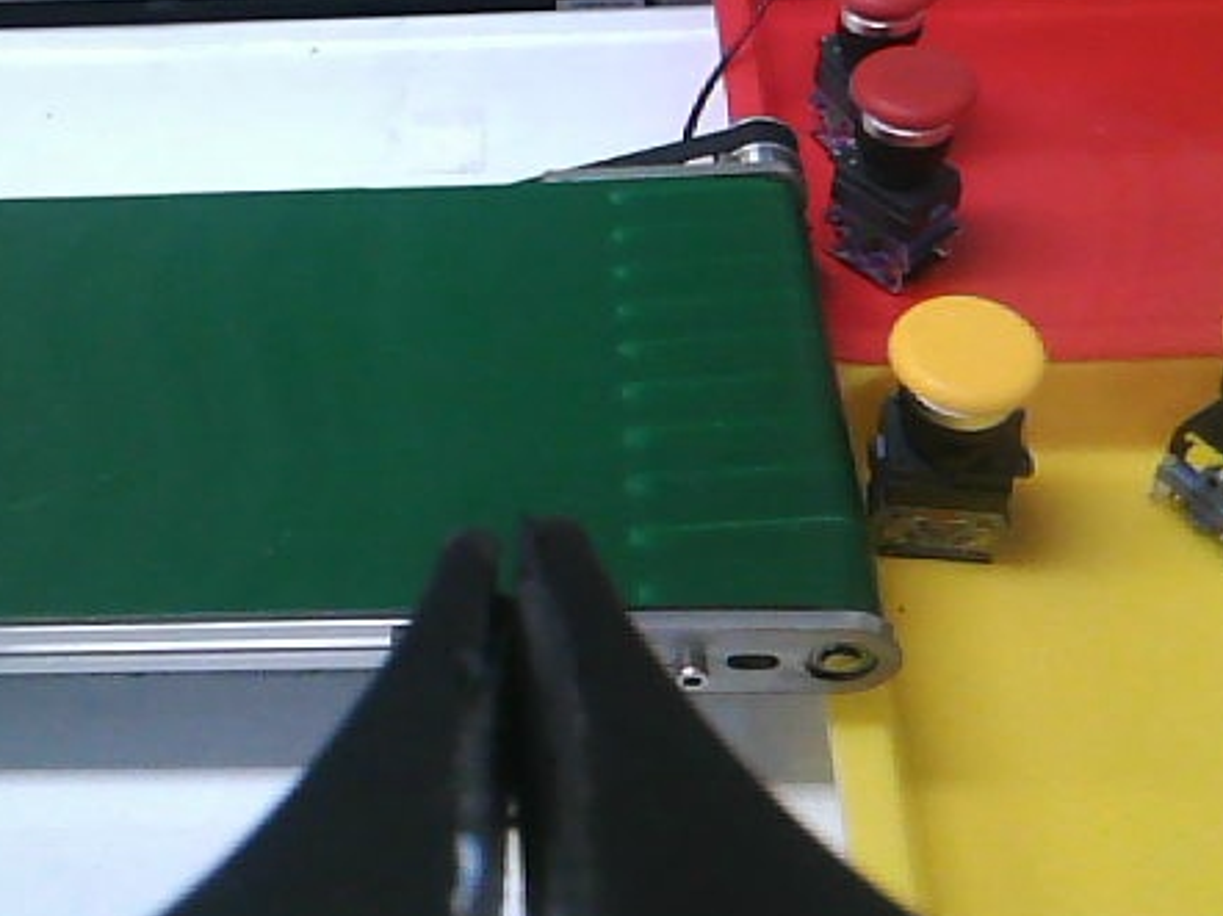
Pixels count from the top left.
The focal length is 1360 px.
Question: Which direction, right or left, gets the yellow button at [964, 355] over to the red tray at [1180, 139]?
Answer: right

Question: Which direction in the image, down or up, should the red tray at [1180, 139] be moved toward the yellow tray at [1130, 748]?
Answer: down

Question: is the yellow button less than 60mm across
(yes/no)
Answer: yes

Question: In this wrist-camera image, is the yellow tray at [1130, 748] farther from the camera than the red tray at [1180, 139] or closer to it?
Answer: closer

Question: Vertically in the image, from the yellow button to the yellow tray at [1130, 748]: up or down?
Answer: down

